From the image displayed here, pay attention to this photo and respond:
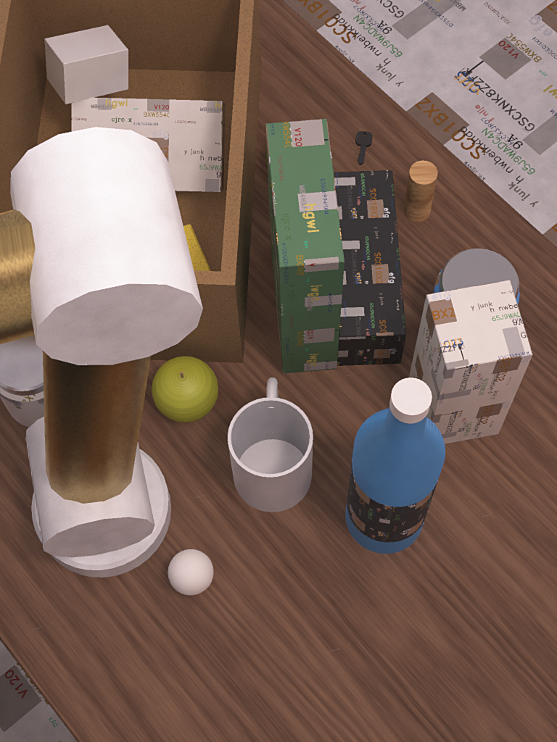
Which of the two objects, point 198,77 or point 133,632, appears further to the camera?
point 198,77

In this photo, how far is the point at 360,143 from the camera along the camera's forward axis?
4.352ft

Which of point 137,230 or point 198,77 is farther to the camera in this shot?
point 198,77

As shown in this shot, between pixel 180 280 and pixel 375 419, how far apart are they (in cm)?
33.1

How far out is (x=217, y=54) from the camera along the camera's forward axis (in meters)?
1.34

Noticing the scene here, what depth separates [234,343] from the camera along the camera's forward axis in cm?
118.0

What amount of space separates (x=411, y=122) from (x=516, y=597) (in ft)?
1.79

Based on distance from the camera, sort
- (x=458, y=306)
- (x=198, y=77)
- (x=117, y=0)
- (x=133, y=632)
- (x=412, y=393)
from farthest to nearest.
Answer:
(x=198, y=77) → (x=117, y=0) → (x=133, y=632) → (x=458, y=306) → (x=412, y=393)

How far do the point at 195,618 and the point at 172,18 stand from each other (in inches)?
25.25

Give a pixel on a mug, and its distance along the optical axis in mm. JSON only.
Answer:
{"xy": [271, 450], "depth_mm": 1180}

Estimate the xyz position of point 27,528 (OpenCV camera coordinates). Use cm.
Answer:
(-24.4, 15.3, 115.5)

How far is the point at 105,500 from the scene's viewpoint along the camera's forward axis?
40.03 inches

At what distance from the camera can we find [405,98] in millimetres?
2414

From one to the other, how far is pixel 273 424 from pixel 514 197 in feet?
4.32

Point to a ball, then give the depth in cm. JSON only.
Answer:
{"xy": [191, 572], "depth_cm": 109.2}

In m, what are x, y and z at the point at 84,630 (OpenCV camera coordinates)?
(-0.182, 0.244, 1.114)

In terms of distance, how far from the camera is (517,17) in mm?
2495

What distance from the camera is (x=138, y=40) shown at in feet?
4.35

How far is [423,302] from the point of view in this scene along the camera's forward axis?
1248 millimetres
